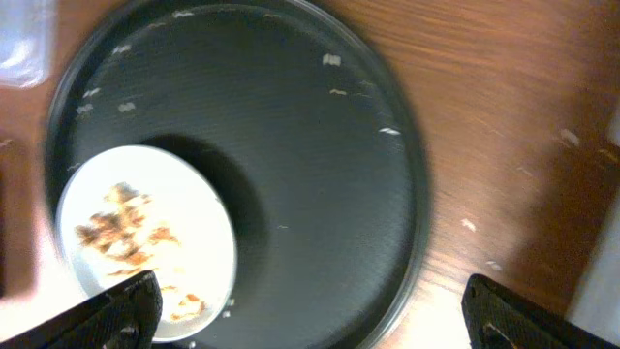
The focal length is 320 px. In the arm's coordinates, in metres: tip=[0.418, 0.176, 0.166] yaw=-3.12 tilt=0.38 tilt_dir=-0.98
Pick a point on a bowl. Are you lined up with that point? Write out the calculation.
Bowl: at (140, 166)
Where the gripper would land: (351, 194)
Error right in the image ≈ -0.194 m
Error up in the image ≈ 0.020 m
Image right, in the arm's axes = (cos(yaw), sin(yaw)) = (cos(-3.12), sin(-3.12)) = (-1.000, -0.022)
Image up, in the arm's axes = (-sin(yaw), cos(yaw)) = (0.022, -1.000)
Move = error right * image right + error up * image up = -0.194 * (-1.000, -0.022) + 0.020 * (0.022, -1.000) = (0.194, -0.016) m
Goal = tip + move = (0.418, 0.176) + (0.194, -0.016) = (0.612, 0.160) m
Distance to move = sqrt(0.194^2 + (-0.016)^2) = 0.195 m
Lined up (within 0.02 m)? 0.195 >= 0.02, so no
